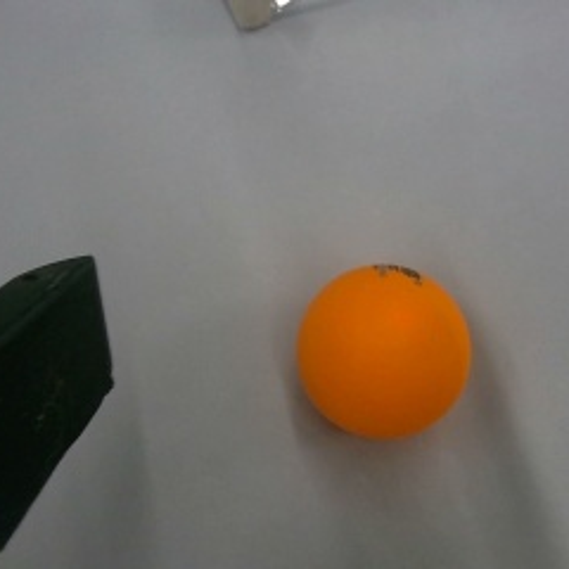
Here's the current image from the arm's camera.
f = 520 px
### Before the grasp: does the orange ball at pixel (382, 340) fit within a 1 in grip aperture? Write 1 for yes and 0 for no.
0

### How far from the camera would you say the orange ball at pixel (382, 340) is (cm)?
Maybe 10.6 cm.

